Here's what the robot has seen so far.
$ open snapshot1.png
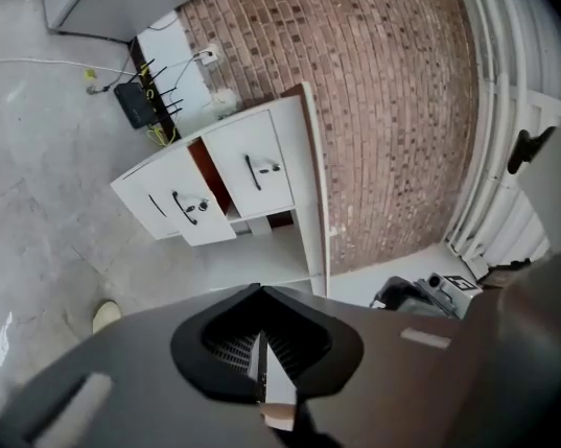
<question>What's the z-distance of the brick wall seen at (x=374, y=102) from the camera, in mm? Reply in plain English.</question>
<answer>The distance from the camera to the brick wall seen at (x=374, y=102) comes out to 753 mm.</answer>
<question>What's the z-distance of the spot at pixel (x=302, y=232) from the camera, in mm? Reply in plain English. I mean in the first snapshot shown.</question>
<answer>The z-distance from the camera to the spot at pixel (x=302, y=232) is 632 mm.</answer>
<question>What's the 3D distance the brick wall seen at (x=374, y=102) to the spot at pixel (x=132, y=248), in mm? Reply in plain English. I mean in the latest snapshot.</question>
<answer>In the real scene, the brick wall seen at (x=374, y=102) and the spot at pixel (x=132, y=248) are separated by 1492 mm, point to point.</answer>
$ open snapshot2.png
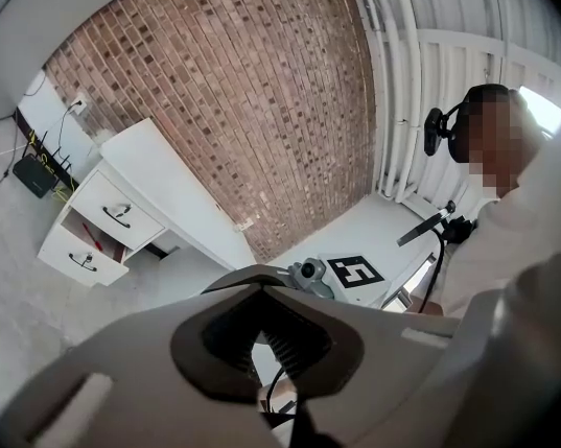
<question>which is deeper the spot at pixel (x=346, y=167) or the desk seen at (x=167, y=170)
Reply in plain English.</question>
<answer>From the camera's viewpoint, the farther of the spot at pixel (x=346, y=167) and the desk seen at (x=167, y=170) is the spot at pixel (x=346, y=167).</answer>
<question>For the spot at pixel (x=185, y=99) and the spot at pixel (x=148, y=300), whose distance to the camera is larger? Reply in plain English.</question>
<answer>Between the spot at pixel (x=185, y=99) and the spot at pixel (x=148, y=300), the greater distance from the camera belongs to the spot at pixel (x=148, y=300).</answer>
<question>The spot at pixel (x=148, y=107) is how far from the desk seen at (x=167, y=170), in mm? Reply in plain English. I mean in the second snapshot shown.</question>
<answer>distance from the desk seen at (x=167, y=170) to the spot at pixel (x=148, y=107) is roughly 469 mm</answer>
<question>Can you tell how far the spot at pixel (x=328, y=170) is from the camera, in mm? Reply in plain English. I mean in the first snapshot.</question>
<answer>The camera sees the spot at pixel (x=328, y=170) at a depth of 1053 mm.</answer>
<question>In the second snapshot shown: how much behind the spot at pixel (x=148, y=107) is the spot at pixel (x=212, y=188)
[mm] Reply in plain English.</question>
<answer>The front-to-back separation from the spot at pixel (x=148, y=107) back to the spot at pixel (x=212, y=188) is 533 mm.</answer>
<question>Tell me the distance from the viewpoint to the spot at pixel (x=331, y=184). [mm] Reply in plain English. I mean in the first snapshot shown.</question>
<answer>Looking through the camera, the spot at pixel (x=331, y=184) is about 1126 mm away.</answer>
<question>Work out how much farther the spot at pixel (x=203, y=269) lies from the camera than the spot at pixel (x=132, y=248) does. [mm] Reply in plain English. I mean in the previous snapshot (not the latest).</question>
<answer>Along the optical axis, the spot at pixel (x=203, y=269) is offset behind the spot at pixel (x=132, y=248) by 471 mm.</answer>
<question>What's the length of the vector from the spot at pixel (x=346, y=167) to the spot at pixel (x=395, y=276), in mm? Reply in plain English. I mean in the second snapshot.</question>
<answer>The spot at pixel (x=395, y=276) lies at a distance from the spot at pixel (x=346, y=167) of about 1327 mm.</answer>
